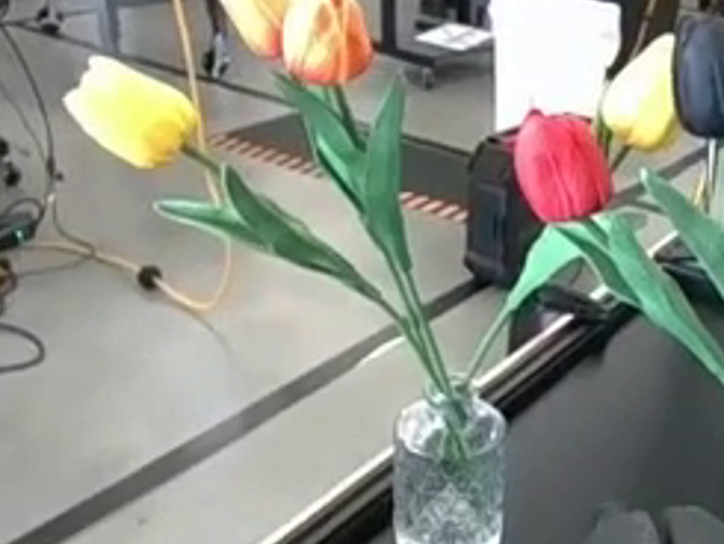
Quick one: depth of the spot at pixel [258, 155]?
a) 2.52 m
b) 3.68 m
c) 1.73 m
b
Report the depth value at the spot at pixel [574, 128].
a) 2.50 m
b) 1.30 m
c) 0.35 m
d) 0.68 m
c
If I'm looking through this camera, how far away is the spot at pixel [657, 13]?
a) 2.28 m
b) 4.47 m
b
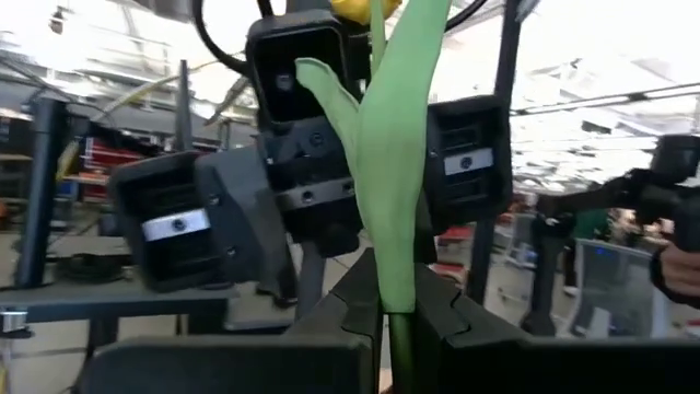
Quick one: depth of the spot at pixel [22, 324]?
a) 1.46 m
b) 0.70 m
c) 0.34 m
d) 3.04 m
b
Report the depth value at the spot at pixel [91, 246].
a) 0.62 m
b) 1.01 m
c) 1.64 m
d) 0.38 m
b
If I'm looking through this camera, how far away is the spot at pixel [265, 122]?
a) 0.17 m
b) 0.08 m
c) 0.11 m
a
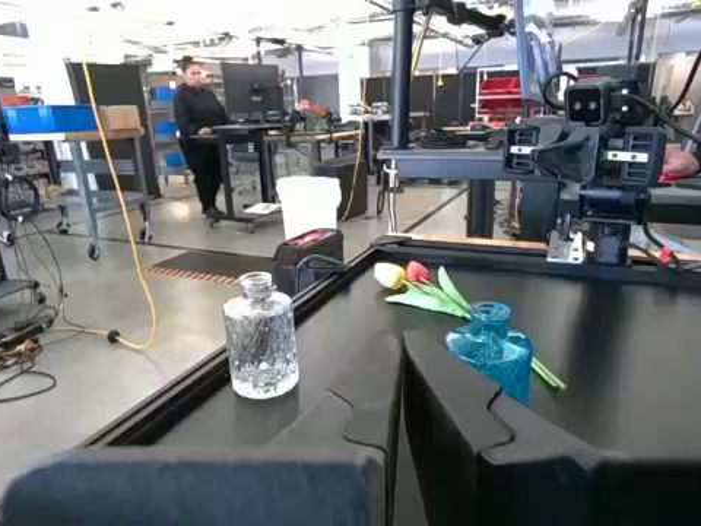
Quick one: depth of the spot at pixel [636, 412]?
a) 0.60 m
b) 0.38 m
b
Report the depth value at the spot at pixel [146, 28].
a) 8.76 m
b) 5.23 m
b
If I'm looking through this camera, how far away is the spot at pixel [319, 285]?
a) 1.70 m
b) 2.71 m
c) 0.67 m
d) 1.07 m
c
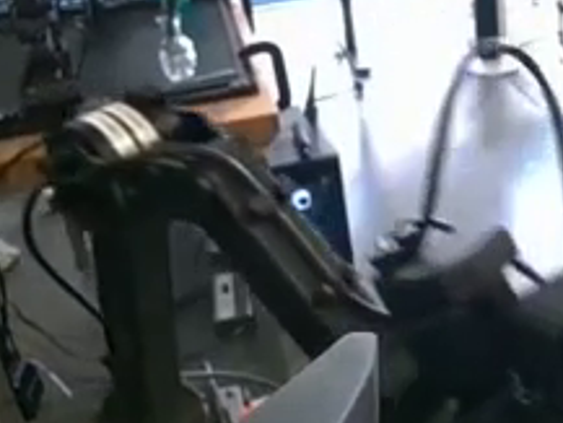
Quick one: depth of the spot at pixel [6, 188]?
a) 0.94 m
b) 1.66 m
b
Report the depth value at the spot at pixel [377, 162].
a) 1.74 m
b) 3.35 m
b
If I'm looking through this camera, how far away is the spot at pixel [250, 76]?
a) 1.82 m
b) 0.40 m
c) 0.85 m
a
